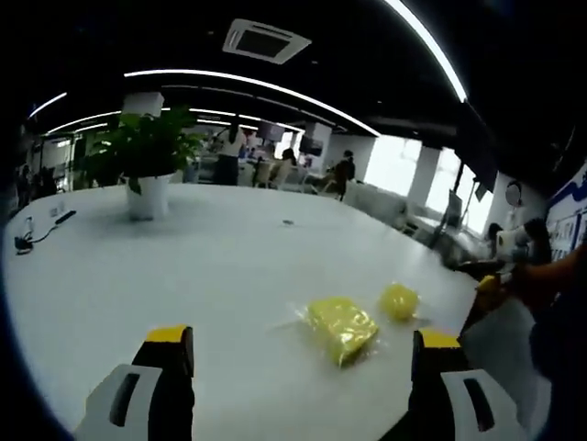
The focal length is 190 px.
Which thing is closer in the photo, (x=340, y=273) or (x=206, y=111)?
(x=340, y=273)

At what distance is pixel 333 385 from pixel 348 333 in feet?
0.225

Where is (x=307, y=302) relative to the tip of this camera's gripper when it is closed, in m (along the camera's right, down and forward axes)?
(0.010, 0.056, 0.191)

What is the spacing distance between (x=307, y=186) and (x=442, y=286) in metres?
3.080

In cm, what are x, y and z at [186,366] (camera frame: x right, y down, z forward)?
(-5.3, 5.8, 6.3)

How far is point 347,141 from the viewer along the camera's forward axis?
5704 millimetres

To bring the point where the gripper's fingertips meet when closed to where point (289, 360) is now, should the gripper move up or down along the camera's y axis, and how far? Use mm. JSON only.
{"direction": "down", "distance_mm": 97}

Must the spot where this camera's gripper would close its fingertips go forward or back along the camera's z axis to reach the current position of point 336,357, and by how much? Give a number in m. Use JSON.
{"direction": "forward", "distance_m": 0.081}

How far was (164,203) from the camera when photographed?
46.3 cm

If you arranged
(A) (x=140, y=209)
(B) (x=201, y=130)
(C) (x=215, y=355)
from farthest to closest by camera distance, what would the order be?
(B) (x=201, y=130) > (A) (x=140, y=209) > (C) (x=215, y=355)

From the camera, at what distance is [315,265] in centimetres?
44.2

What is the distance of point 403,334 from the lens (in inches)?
10.93

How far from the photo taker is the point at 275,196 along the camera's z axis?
3.387ft

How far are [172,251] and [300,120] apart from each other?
6.962m

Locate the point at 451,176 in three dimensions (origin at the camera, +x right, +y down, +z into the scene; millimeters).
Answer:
(3486, -1467, 3405)

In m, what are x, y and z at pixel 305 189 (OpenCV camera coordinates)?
(0.044, -0.852, 3.273)

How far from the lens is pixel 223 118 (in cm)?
511.7

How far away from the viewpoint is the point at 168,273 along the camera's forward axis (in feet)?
0.904

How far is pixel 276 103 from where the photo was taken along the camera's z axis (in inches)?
172.52

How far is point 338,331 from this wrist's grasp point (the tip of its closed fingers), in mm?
122

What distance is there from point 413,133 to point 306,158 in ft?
9.641

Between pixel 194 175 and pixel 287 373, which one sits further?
pixel 194 175

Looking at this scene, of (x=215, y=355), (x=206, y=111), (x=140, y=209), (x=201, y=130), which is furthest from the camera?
(x=201, y=130)

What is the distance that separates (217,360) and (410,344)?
0.957ft

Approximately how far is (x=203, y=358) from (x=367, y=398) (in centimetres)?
19.7

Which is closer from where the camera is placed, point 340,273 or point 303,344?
point 303,344

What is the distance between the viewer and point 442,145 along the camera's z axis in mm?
3461
